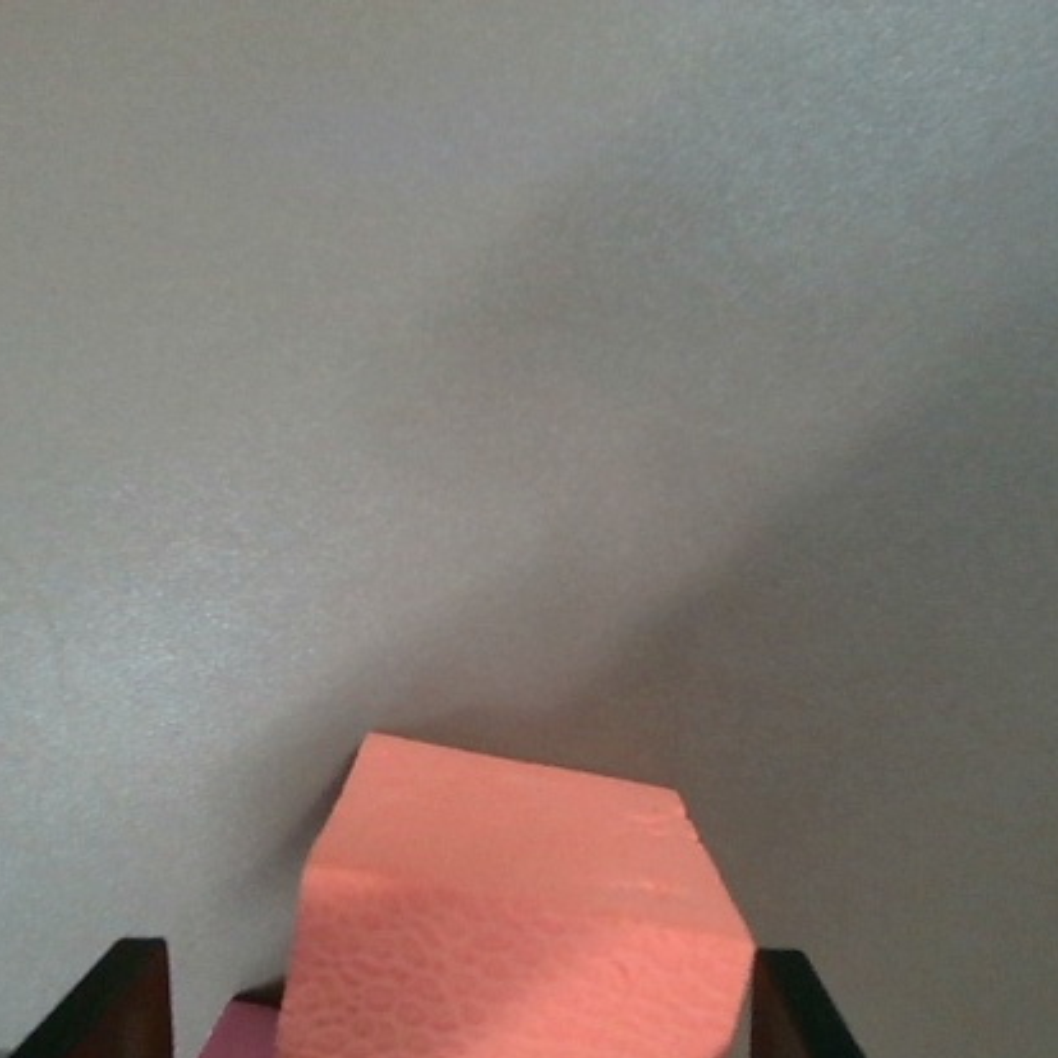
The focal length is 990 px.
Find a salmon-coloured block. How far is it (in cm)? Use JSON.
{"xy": [520, 964], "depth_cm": 12.8}
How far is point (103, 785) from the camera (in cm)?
18.9
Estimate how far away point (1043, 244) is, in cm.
17.4
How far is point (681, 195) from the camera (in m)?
0.17
